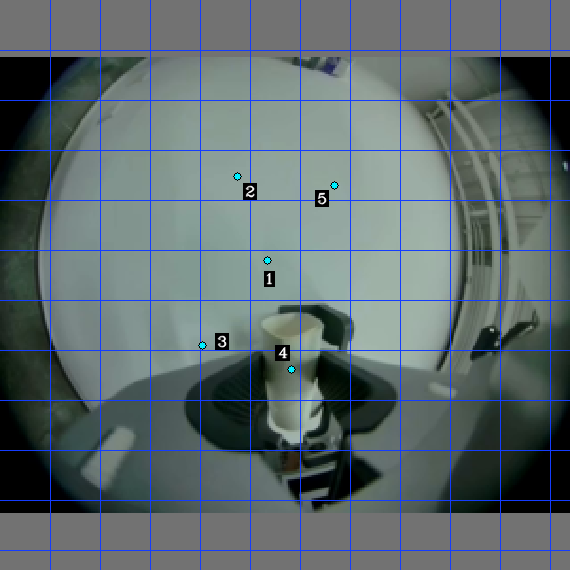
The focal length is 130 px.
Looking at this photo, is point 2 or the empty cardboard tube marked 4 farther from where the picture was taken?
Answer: Point 2.
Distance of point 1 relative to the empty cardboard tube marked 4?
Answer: 18.5 cm.
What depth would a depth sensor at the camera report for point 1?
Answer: 23.1 cm.
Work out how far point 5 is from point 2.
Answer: 19.4 cm.
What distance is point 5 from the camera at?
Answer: 23.5 cm.
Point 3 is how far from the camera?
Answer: 22.1 cm.
